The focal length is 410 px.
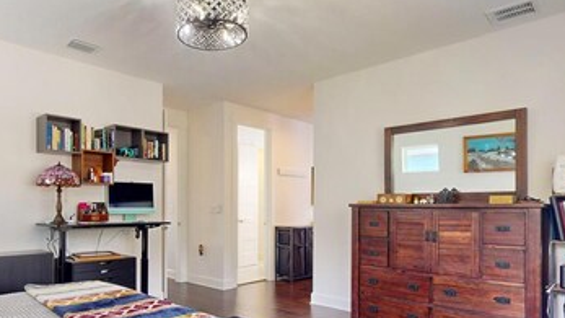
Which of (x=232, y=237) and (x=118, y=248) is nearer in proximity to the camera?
(x=118, y=248)

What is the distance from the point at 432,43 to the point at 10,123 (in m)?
3.68

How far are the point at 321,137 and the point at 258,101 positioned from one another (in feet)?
4.15

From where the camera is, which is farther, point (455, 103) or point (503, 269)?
point (455, 103)

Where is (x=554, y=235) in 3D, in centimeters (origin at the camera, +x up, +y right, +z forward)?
(-56, 186, 314)

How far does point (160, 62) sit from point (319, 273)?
108 inches

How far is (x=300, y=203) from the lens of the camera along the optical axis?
6644mm

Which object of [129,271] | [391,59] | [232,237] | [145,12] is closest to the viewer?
[145,12]

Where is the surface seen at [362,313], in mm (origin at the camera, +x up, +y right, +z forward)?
(-1389, 686, 3673)

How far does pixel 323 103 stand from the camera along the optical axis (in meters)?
4.71

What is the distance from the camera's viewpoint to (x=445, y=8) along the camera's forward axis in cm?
325

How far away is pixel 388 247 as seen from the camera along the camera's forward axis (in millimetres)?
3619

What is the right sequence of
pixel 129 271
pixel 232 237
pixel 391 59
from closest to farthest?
pixel 129 271 < pixel 391 59 < pixel 232 237

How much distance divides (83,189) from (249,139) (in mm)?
2891

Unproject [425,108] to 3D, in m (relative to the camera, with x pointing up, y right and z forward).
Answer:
(0.42, 1.24, 4.01)

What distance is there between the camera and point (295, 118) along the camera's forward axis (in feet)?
21.9

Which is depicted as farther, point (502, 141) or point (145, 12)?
point (502, 141)

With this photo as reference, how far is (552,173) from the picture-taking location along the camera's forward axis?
3.29 metres

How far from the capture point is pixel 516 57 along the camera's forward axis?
3.63m

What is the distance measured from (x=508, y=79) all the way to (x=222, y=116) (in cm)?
314

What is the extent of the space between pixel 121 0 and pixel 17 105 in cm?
148

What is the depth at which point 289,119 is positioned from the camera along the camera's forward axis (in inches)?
260

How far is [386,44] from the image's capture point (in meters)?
3.83
